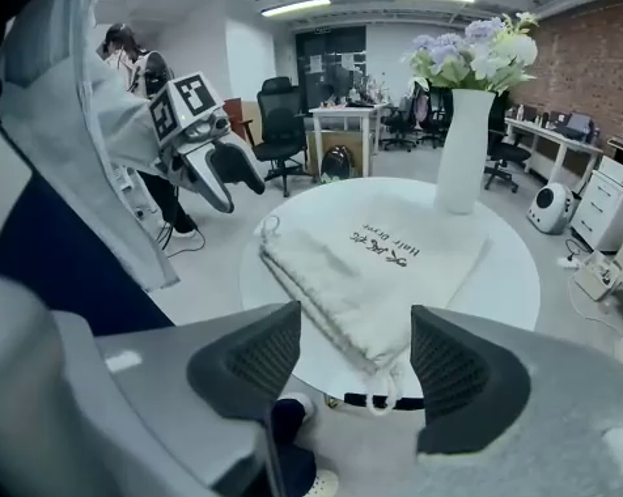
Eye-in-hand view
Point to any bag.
<374, 262>
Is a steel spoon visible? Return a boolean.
false
